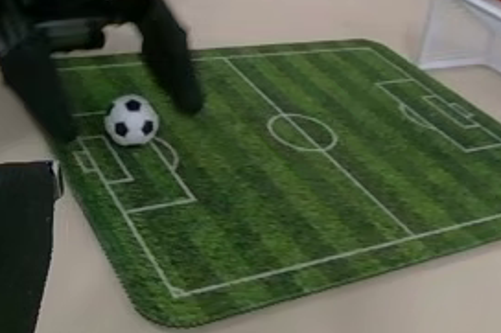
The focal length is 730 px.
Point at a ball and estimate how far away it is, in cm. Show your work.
Pixel: (131, 120)
Edge pixels: (105, 121), (159, 121)
Span in the image = 159 - 105 = 54 px
Actual span ≈ 2.3 cm
Distance from the camera = focal length × actual span / span in the image = 730 × 2.3 / 54 = 31.1 cm
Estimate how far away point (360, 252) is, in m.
0.273
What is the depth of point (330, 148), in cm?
34.1
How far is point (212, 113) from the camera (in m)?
0.352
